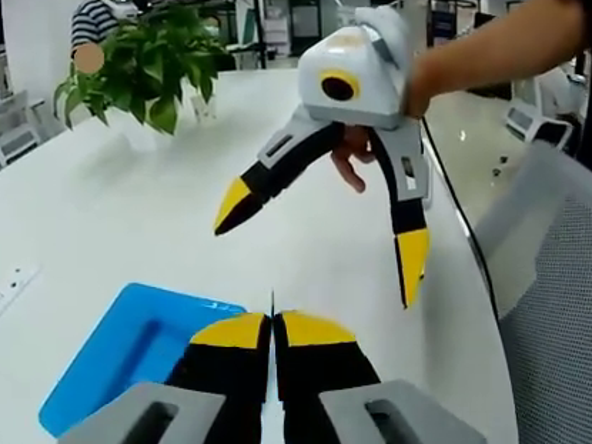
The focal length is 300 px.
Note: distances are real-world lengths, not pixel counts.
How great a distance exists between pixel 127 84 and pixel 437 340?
62.6cm

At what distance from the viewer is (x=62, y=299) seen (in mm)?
279

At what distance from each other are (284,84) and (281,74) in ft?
0.835

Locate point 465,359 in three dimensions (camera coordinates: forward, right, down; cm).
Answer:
(22.8, 15.8, 13.3)

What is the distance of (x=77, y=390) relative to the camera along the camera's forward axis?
0.167m

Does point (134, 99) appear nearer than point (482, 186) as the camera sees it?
Yes

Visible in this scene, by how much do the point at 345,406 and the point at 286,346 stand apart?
0.116ft

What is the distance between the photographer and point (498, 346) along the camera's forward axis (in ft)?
0.754

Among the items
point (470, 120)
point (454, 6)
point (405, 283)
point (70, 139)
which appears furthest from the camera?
point (454, 6)

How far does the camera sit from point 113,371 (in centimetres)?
21.1

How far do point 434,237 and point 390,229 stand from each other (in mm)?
62

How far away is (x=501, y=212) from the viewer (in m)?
0.322

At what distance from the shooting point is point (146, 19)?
1.568 ft

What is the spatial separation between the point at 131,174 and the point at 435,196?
0.564 m

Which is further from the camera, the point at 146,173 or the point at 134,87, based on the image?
the point at 146,173

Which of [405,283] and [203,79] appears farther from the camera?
[203,79]

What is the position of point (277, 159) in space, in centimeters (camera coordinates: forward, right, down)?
(23.7, -1.5, -5.0)

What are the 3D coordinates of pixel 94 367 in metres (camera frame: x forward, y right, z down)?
(0.190, -0.162, 0.131)

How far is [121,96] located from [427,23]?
6.221m

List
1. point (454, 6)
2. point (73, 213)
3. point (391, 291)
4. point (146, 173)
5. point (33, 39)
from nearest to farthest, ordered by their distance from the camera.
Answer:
point (391, 291) → point (73, 213) → point (146, 173) → point (33, 39) → point (454, 6)

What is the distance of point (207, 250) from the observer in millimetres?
366

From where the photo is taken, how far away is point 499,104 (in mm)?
3776

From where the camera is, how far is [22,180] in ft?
1.767
